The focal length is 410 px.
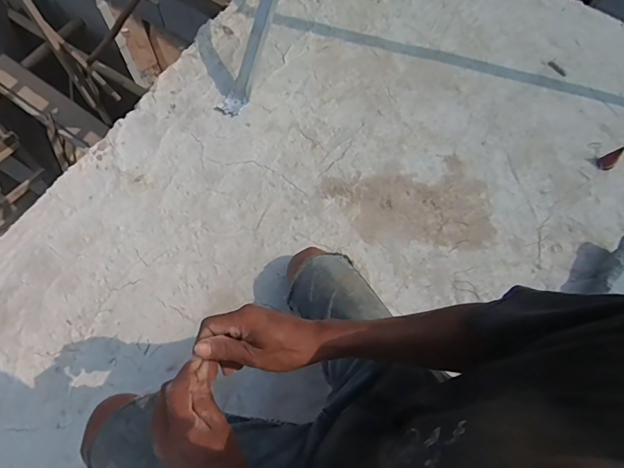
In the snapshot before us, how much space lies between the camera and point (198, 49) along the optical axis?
117.5 cm

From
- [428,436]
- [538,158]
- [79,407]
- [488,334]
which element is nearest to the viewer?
[428,436]

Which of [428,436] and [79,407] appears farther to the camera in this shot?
[79,407]

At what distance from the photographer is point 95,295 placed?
0.923m

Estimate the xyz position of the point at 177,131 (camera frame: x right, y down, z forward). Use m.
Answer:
(-0.358, -0.272, 1.088)

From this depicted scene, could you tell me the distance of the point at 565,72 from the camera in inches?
51.68

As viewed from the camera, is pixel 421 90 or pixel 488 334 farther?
pixel 421 90

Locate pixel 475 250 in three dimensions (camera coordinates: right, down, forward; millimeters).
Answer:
(400, 40, 1035)

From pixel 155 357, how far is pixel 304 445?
0.450 m

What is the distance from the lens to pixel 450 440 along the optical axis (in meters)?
0.314

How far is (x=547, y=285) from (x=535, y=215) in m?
0.190

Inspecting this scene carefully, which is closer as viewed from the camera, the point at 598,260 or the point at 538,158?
the point at 598,260

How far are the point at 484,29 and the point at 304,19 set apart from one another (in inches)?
22.63

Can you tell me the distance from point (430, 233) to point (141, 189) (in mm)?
727

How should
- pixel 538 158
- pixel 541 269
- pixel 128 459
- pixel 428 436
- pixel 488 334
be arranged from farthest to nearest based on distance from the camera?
pixel 538 158 → pixel 541 269 → pixel 128 459 → pixel 488 334 → pixel 428 436

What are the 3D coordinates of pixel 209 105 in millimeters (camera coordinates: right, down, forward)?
(-281, -353, 1124)

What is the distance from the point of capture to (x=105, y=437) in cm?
55.3

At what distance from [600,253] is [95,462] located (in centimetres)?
115.4

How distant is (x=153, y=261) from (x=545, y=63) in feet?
4.230

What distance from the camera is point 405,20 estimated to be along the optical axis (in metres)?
1.286

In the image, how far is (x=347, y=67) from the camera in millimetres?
1203

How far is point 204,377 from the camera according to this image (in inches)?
16.02

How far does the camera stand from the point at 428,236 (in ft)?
3.392
